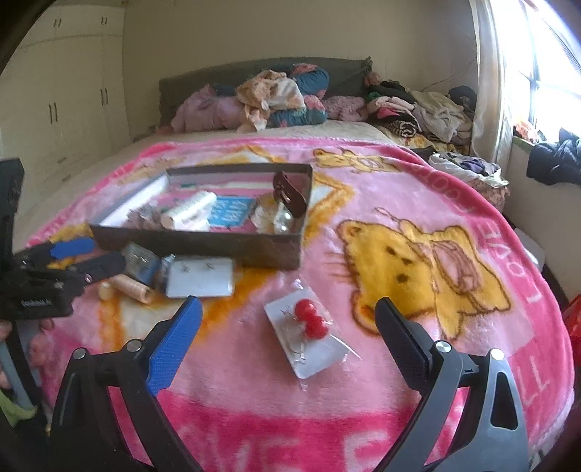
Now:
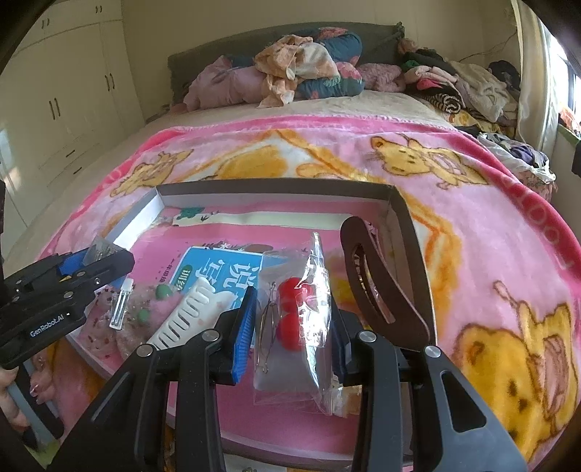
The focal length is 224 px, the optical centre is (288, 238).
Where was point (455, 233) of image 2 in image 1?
[353, 190]
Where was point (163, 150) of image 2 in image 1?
[160, 157]
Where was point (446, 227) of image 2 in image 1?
[347, 188]
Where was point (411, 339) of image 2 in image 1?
[297, 204]
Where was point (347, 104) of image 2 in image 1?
[309, 131]
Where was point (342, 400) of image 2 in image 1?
[261, 223]
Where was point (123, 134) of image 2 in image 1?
[110, 149]
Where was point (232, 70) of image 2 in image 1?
[217, 99]
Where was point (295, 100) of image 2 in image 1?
[267, 127]
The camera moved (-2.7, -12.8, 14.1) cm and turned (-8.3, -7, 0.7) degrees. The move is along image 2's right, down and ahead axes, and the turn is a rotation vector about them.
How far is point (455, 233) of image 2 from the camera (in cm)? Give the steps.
Same point in image 1: (353, 190)
Lens distortion: too large to triangulate
Depth by eye ≈ 18.8 cm
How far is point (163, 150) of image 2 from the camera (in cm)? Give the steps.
Same point in image 1: (160, 157)
Lens distortion: too large to triangulate
Depth by eye ≈ 51.2 cm
